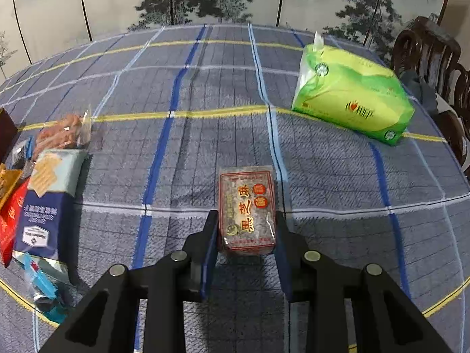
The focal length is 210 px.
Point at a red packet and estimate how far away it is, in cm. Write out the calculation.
Position in the image: (245, 189)
Opposite edges: (219, 211), (274, 210)
Size in pixels = √((274 − 219)² + (211 − 210)²) = 55 px
Actual size ≈ 2.9 cm
Distance = focal length × actual size ÷ size in pixels = 210 × 2.9 ÷ 55 = 11.1 cm
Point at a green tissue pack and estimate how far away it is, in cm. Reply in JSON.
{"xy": [343, 89], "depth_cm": 18.0}
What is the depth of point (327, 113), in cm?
19.9
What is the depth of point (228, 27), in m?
0.397
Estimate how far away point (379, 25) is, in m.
0.752
